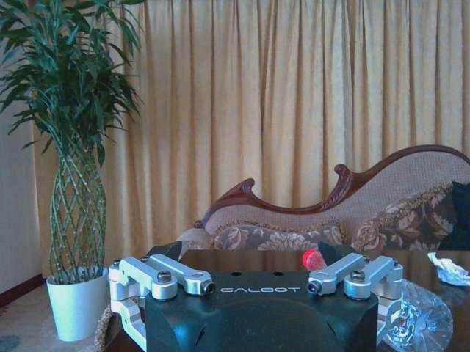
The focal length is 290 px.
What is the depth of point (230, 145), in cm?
232.2
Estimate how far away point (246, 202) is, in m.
1.761
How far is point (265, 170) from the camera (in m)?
2.310
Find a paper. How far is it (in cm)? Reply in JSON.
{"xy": [452, 274], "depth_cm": 42.3}
